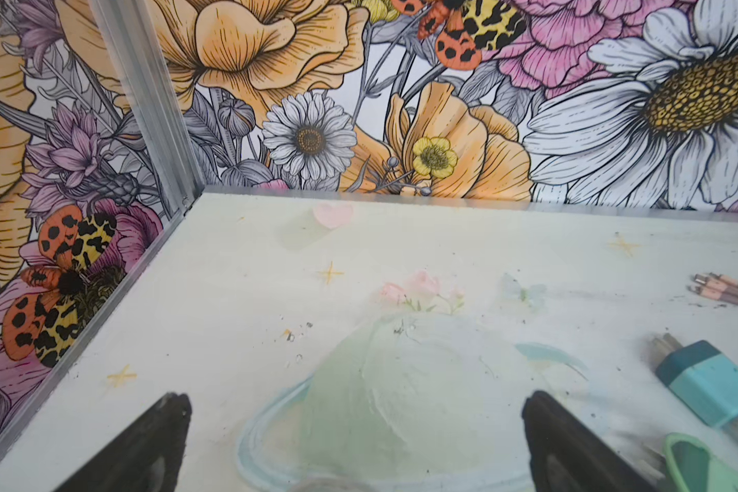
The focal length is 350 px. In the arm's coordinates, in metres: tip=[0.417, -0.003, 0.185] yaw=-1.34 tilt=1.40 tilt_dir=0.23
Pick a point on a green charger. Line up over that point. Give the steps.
Green charger: at (710, 491)
Spot straight below the gripper: below the image
Error right in the image ≈ 0.203 m
Error up in the image ≈ 0.025 m
Image right, in the arm's axes = (cos(yaw), sin(yaw)) = (cos(-1.34), sin(-1.34)) = (0.229, -0.973)
Image up, in the arm's axes = (-sin(yaw), cos(yaw)) = (0.973, 0.229)
Move = error right × image right + error up × image up = 0.203 × (0.229, -0.973) + 0.025 × (0.973, 0.229) = (0.071, -0.192) m
Target = tip + move = (0.417, -0.003) + (0.071, -0.192) = (0.488, -0.195) m
Distance to move = √(0.071² + (-0.192)²) = 0.205 m
Lined up to begin with (within 0.02 m)? 0.205 ≥ 0.02, so no
